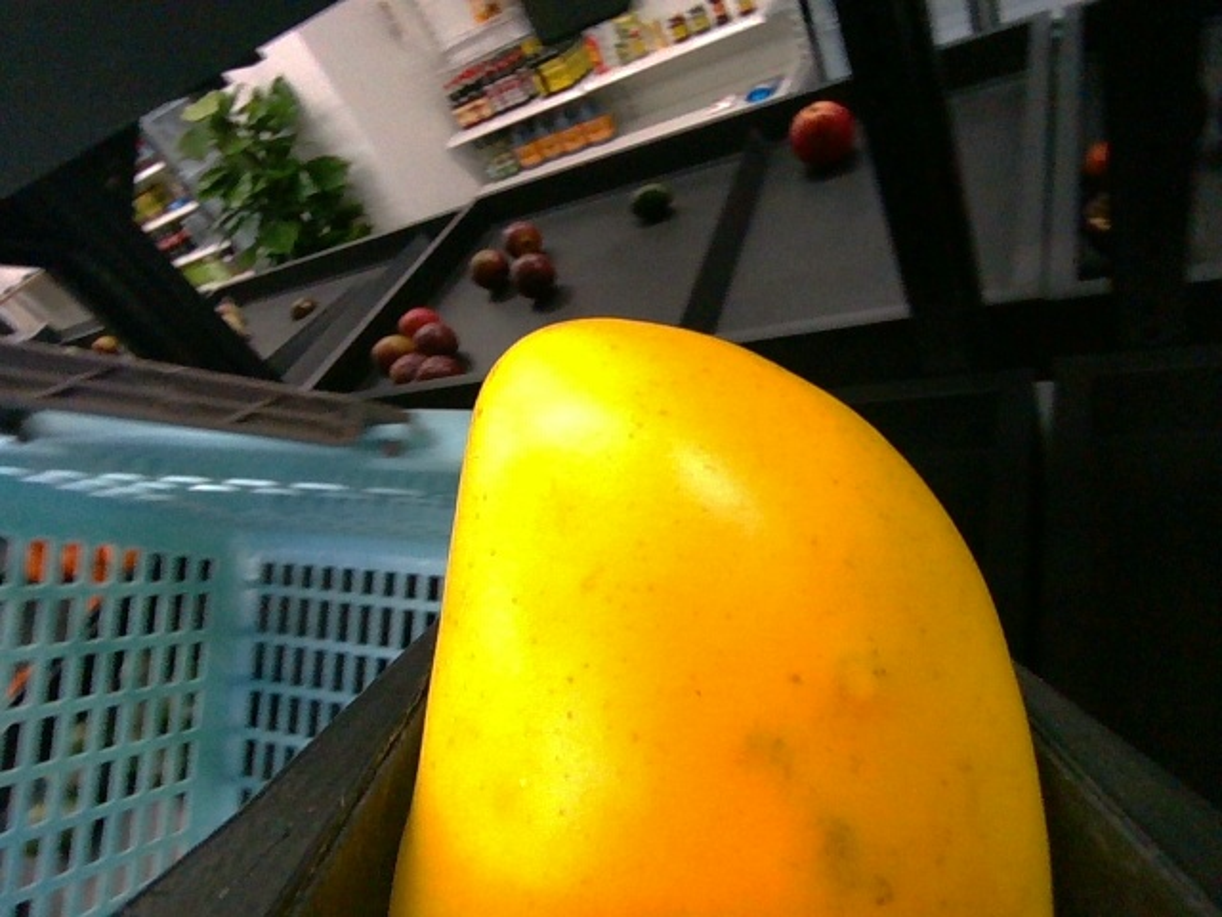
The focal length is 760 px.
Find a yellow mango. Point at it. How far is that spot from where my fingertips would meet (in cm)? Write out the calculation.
Where the fingertips would meet: at (671, 638), depth ~ 10.0 cm
Yellow mango: at (726, 631), depth ~ 6.3 cm
Forward = object depth - fingertip depth = 6.3 - 10.0 = -3.7 cm
Right of the fingertips ~ 0.2 cm
Down from the fingertips ~ -0.9 cm
Distance = sqrt(forward**2 + right**2 + down**2) = sqrt((-3.7)**2 + 0.2**2 + (-0.9)**2) = 3.8 cm
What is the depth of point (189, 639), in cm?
41.8
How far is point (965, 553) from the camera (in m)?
0.074
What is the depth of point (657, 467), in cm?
6.8
